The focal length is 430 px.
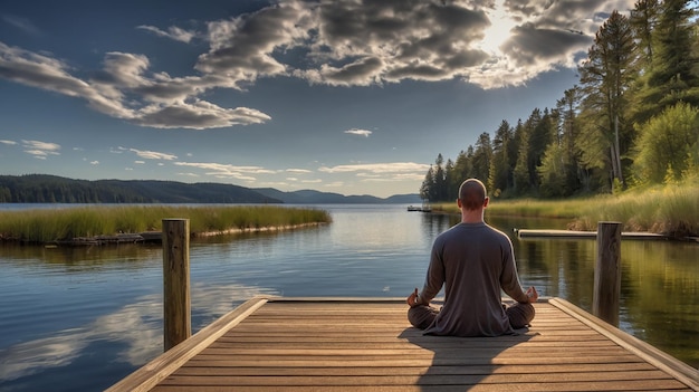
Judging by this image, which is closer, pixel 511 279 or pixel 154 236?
pixel 511 279

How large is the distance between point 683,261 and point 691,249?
3109 mm

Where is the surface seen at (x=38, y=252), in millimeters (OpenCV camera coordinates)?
(-13605, 2491, 18766)

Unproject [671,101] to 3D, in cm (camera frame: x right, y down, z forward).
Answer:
(2704, -797, 3600)

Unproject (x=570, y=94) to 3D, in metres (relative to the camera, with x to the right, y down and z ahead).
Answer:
(34.16, -15.74, 66.44)

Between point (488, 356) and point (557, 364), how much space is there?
59 cm

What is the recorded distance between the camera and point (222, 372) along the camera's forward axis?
12.1ft

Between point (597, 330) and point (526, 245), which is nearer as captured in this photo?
point (597, 330)

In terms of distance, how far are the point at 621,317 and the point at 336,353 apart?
709cm

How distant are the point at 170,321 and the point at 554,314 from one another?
5.12m

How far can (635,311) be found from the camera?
8984mm

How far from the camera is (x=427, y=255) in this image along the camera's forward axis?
773 inches

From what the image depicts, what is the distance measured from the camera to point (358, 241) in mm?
25938

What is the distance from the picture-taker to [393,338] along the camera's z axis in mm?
4676

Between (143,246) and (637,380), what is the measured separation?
22.2 meters

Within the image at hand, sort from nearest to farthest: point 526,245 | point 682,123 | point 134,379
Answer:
1. point 134,379
2. point 526,245
3. point 682,123

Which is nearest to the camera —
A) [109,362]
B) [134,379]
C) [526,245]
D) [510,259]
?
[134,379]

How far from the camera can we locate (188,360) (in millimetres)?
3986

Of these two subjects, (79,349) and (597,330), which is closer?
(597,330)

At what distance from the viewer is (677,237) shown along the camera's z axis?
65.2 feet

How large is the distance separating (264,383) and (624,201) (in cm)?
2731

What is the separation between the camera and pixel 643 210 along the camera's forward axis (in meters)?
22.7

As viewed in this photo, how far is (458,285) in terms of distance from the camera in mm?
4227
